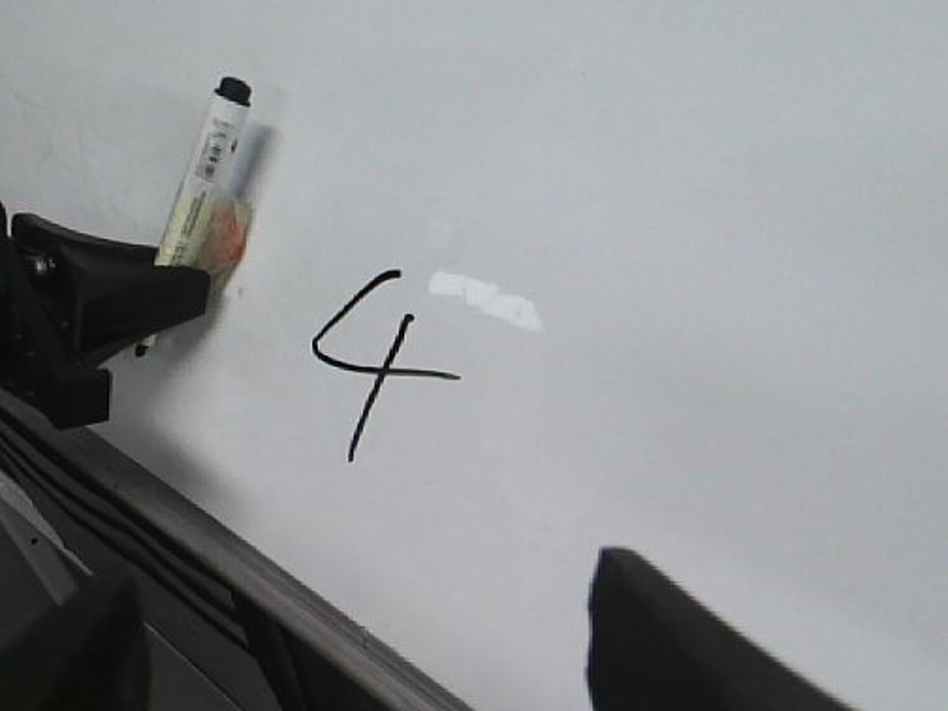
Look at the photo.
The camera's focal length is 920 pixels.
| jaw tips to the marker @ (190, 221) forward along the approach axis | 29.1 cm |
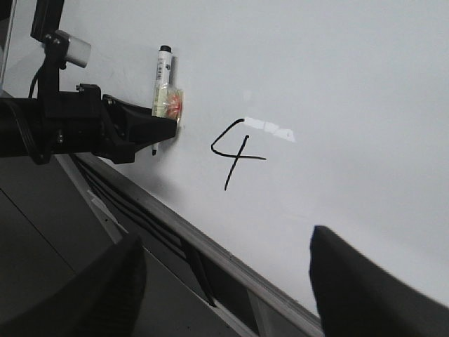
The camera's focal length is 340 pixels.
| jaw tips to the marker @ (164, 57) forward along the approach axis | 32.9 cm |
